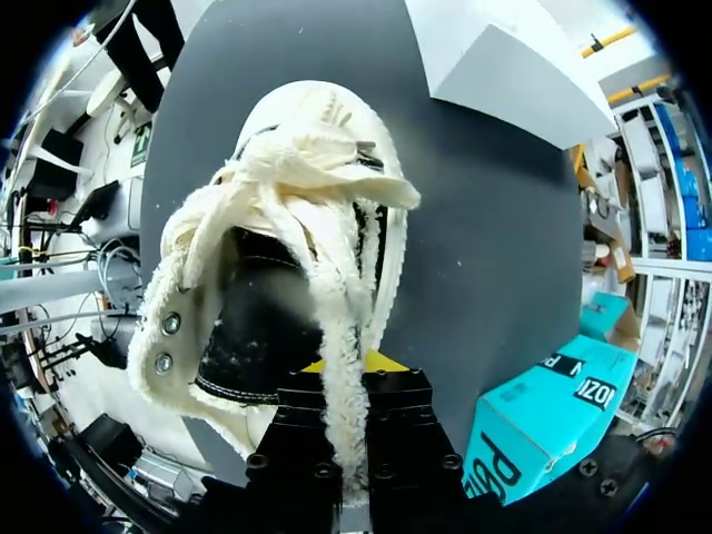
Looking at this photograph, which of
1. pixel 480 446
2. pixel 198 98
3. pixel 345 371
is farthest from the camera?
pixel 480 446

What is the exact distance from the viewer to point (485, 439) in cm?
22.2

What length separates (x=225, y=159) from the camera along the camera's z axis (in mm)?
199

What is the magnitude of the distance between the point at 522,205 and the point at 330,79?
290 mm

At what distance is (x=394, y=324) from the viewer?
0.233 metres

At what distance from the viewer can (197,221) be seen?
0.080 meters

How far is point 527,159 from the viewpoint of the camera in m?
0.253

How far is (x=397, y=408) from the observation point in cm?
7.0

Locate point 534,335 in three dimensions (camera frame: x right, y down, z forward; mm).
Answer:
(264, 106, 267)

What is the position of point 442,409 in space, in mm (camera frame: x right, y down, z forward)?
(109, 189, 248)

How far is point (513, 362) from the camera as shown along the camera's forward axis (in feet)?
0.861

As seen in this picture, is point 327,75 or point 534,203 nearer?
point 327,75

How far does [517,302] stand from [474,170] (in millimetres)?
178

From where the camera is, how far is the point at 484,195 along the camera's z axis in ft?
0.797

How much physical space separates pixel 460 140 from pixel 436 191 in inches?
3.19

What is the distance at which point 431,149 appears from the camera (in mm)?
231

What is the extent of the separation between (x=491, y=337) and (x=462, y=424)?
13.9cm

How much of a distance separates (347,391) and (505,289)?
26.4cm

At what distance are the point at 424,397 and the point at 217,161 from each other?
0.865 feet

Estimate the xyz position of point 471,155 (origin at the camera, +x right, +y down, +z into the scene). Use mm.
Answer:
(137, -132, 238)

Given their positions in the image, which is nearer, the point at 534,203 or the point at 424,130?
the point at 424,130

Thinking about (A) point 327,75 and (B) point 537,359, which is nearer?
(A) point 327,75

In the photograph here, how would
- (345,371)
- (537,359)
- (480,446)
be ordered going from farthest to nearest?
(537,359)
(480,446)
(345,371)
